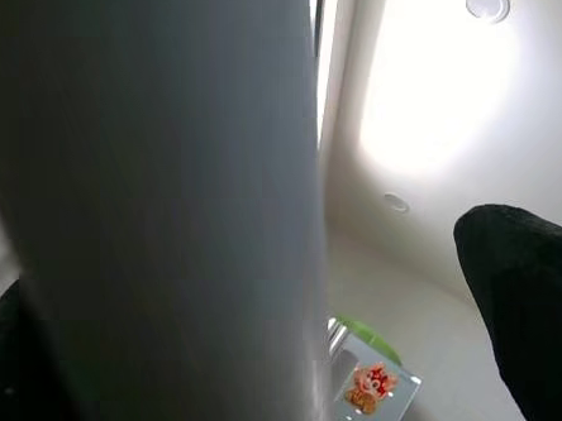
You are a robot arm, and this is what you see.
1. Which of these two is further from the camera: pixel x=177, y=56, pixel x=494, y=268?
Farther: pixel x=494, y=268
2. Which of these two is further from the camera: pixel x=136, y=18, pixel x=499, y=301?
Farther: pixel x=499, y=301
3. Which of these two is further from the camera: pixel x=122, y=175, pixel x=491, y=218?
Farther: pixel x=491, y=218
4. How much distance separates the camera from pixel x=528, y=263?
Looks like 7.6 cm.
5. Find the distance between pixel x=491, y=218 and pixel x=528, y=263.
It's about 1.5 cm.
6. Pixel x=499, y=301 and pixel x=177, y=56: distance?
Around 6.1 cm, point to point.
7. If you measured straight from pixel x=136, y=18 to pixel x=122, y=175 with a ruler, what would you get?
1.5 cm or so.
